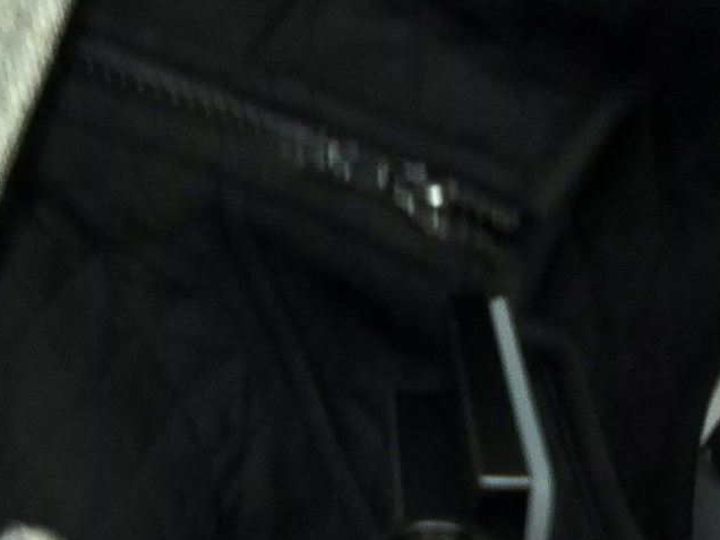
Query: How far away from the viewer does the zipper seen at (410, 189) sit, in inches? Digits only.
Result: 9.0
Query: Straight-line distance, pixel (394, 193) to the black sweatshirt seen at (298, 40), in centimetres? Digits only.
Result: 3.4
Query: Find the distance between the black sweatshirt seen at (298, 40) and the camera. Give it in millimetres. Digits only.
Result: 224
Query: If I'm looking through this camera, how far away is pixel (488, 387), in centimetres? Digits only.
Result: 12.3
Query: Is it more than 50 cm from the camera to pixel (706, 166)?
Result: no
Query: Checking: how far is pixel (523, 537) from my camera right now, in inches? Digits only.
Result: 4.4
